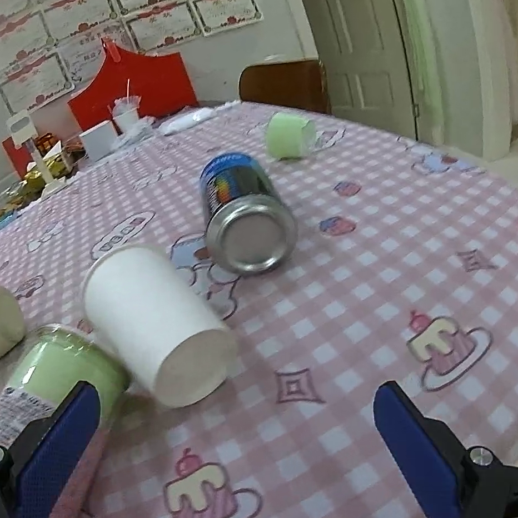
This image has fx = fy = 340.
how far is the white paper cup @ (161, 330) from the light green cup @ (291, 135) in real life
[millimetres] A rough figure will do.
306 mm
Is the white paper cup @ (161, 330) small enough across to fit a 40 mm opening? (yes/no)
no
